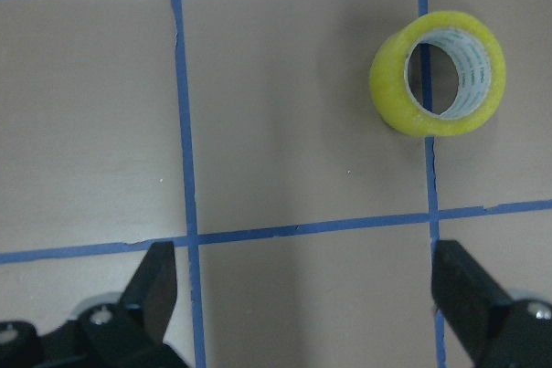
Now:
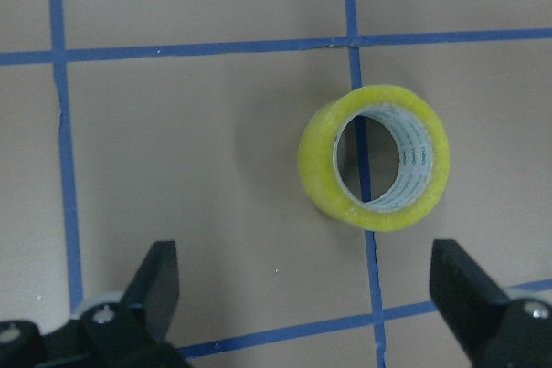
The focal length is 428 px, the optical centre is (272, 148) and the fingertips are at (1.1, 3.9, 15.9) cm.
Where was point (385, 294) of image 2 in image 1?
[441, 197]
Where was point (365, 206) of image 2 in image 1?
[429, 114]
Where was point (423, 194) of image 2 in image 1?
[481, 106]
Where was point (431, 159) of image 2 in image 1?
[489, 77]
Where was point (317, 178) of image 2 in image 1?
[389, 89]
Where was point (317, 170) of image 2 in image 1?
[389, 82]
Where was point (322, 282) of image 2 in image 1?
[386, 184]
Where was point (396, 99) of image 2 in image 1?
[460, 23]
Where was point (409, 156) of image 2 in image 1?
[469, 78]
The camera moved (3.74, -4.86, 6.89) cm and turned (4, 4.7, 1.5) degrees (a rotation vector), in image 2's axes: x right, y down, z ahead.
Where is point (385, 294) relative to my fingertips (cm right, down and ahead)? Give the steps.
Match in image 1: (441, 197)
Lens distortion: small
With the camera's turn undone = (441, 197) rotated by (-4, -4.7, -1.5) degrees = (405, 222)
Parallax in y = 222 - 294 = -72 px
Pixels from centre = 222 - 148 = 74 px
Depth = (focal length * move down - pixels from centre * move ahead) / parallax = (428 * (-4.86) - 74 * 6.89) / (-72) = (-2080.08 - 509.86) / (-72) = -2589.94 / (-72) = 36.0 cm
Right of the camera = (x - centre x) * depth / focal length = (385 - 272) * 36.0 / 428 = 9.5 cm
Down from the camera = (y - centre y) * depth / focal length = (294 - 148) * 36.0 / 428 = 12.3 cm
Offset = (right, down, depth) - fingertips = (9.5, 12.3, 36.0) - (1.1, 3.9, 15.9) = (8.4, 8.4, 20.1) cm
Would the fingertips close on that exact spot? no
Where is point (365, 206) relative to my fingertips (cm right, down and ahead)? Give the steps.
Match in image 1: (429, 114)
Lens distortion: small
With the camera's turn undone = (429, 114) rotated by (-4, -4.7, -1.5) degrees = (389, 141)
Parallax in y = 141 - 206 = -65 px
Pixels from centre = 141 - 148 = -7 px
Depth = (focal length * move down - pixels from centre * move ahead) / parallax = (428 * (-4.86) - (-7) * 6.89) / (-65) = (-2080.08 - (-48.23)) / (-65) = -2031.85 / (-65) = 31.3 cm
Right of the camera = (x - centre x) * depth / focal length = (365 - 272) * 31.3 / 428 = 6.8 cm
Down from the camera = (y - centre y) * depth / focal length = (206 - 148) * 31.3 / 428 = 4.2 cm
Offset = (right, down, depth) - fingertips = (6.8, 4.2, 31.3) - (1.1, 3.9, 15.9) = (5.7, 0.3, 15.4) cm
Would the fingertips close on that exact spot? no
